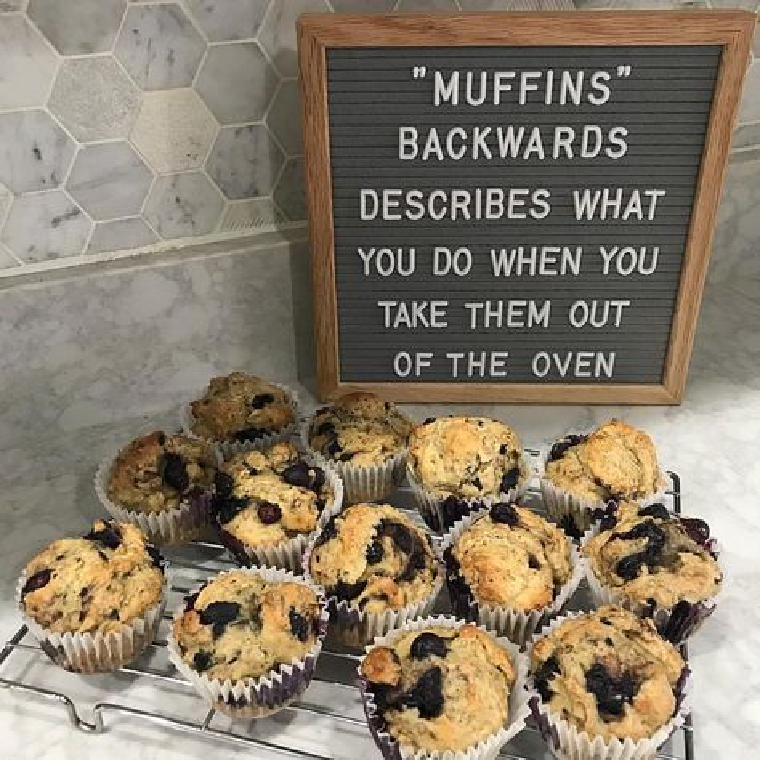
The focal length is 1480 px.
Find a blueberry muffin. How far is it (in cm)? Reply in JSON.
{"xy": [608, 674], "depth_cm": 68.2}
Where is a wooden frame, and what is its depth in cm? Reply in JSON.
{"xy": [523, 34], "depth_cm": 81.2}
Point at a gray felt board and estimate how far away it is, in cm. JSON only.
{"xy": [379, 165], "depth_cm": 85.4}
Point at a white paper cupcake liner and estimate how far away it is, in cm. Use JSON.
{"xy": [263, 685], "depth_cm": 69.8}
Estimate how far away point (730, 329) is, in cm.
101.8
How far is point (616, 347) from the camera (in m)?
0.908
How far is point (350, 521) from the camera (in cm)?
76.0
